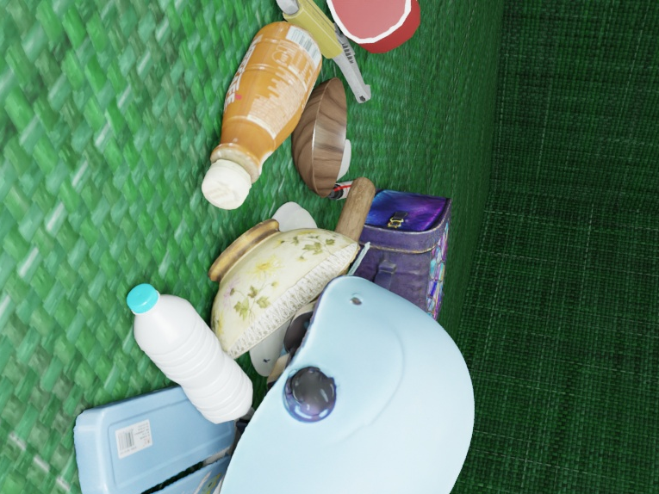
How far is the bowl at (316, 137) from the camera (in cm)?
80.2
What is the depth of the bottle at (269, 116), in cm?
60.2
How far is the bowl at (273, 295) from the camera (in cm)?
63.2
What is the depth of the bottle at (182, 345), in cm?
55.0
